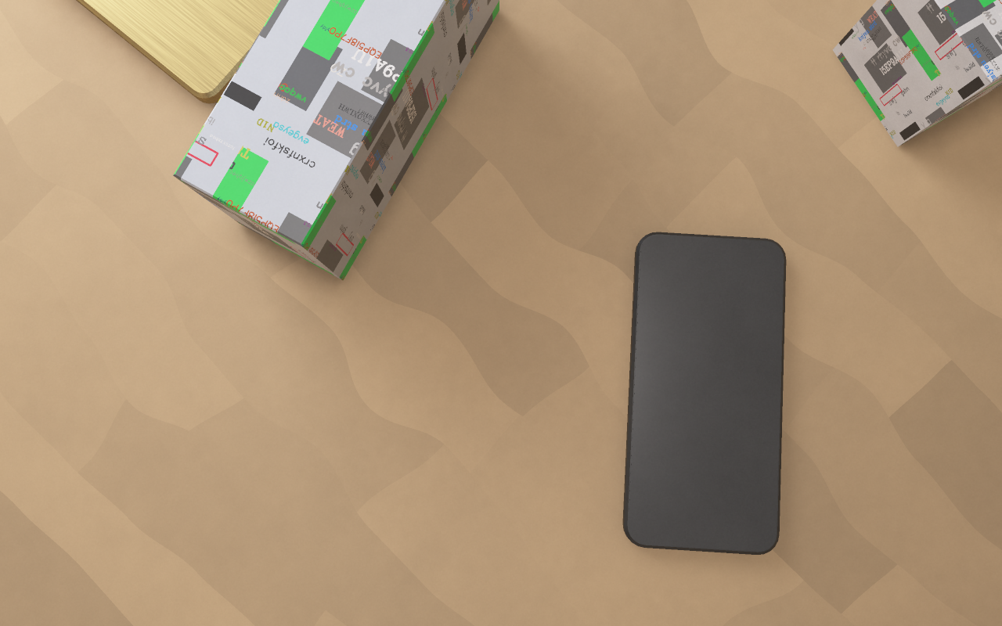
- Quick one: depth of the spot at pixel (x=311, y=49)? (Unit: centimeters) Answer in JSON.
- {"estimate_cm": 38.0}
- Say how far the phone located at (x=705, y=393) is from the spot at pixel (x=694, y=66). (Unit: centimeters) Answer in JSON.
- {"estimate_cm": 17.6}
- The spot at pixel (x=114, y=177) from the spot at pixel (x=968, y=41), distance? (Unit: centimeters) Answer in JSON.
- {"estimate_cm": 41.9}
